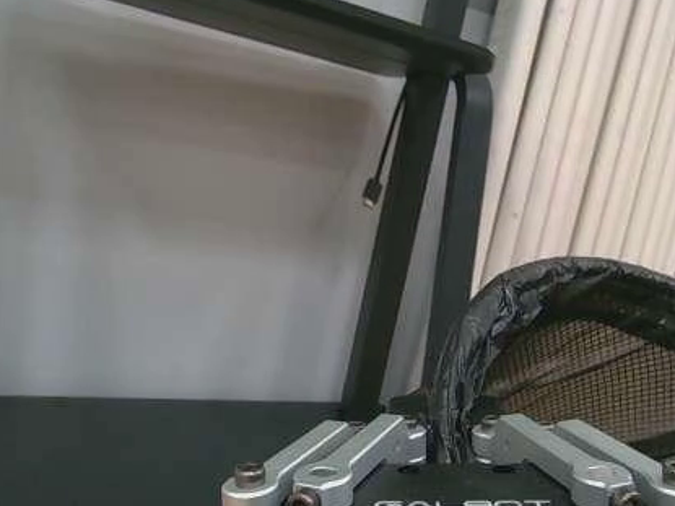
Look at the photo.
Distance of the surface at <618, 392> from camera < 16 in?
yes
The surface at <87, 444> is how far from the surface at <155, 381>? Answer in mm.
approximately 173 mm
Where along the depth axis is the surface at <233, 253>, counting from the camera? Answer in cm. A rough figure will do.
approximately 89 cm
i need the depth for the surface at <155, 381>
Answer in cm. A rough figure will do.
approximately 90 cm
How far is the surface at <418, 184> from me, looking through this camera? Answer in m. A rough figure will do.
approximately 0.81 m
